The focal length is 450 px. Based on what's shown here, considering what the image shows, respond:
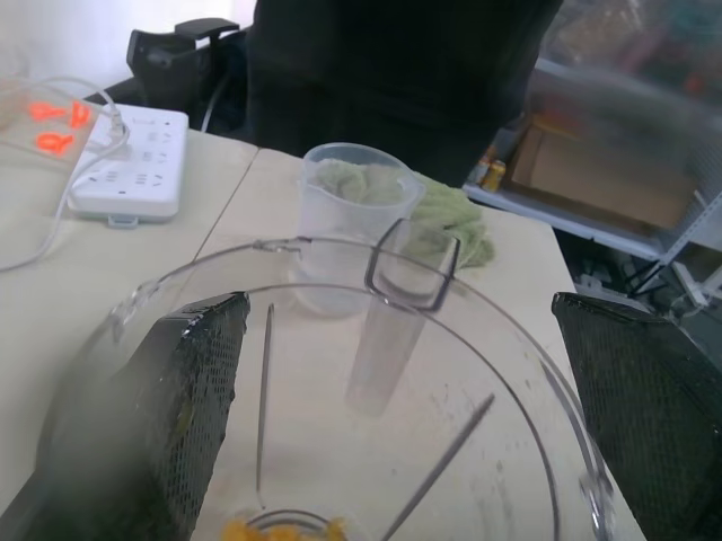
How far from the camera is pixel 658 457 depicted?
66 millimetres

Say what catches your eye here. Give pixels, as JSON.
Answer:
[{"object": "clear cup", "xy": [358, 192]}]

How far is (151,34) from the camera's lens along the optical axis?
2.780 feet

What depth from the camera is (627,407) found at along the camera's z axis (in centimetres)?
7.4

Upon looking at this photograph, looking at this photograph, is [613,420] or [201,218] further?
[201,218]

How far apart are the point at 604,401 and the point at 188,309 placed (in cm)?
7.7

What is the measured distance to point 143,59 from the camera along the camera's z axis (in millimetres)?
856

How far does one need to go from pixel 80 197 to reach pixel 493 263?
1.285 ft

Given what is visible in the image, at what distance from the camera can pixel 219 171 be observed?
0.470 metres

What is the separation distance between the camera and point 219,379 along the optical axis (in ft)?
0.270

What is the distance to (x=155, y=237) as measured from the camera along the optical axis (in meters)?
0.378

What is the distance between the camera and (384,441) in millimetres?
279

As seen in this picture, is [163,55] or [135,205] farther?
[163,55]

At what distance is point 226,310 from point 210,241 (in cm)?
32.2

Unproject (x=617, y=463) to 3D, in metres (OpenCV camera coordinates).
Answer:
(0.045, 0.034, 0.077)

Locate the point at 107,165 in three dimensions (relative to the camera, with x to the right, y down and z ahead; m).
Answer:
(-0.227, -0.094, 0.396)

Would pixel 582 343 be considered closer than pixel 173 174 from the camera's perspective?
Yes

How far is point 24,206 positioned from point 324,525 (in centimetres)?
34.6
